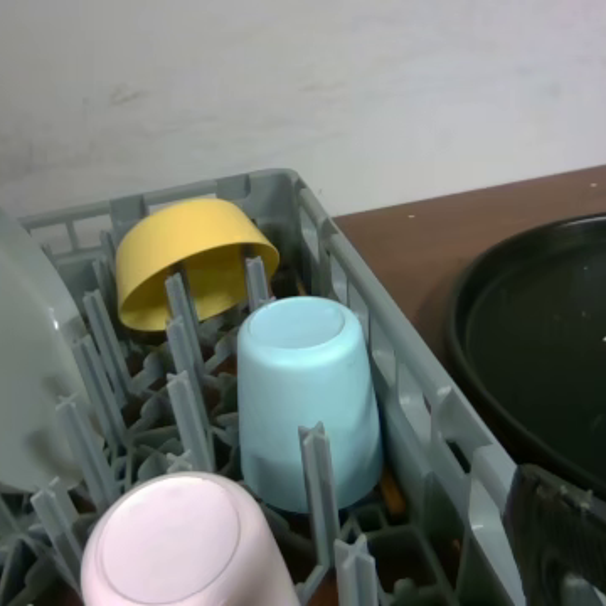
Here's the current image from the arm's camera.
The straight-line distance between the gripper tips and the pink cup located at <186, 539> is 8.1 centimeters.
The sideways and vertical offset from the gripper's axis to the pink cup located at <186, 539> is 1.7 centimeters left and 6.4 centimeters down.
